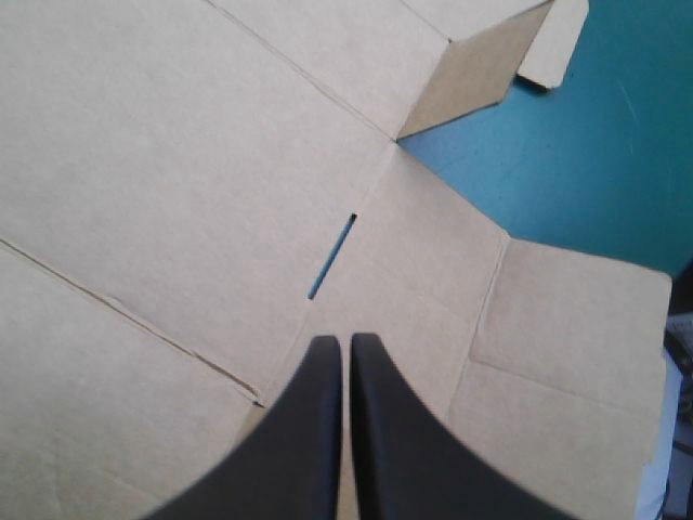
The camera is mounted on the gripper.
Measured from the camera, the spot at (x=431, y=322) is 332 mm away.
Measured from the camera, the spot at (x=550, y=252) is 370 mm away.
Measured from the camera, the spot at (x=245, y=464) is 70 mm away.
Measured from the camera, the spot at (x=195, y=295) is 278 mm away.
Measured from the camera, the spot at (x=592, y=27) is 484 mm away.
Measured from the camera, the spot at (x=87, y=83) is 284 mm away.
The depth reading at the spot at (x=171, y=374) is 263 mm.
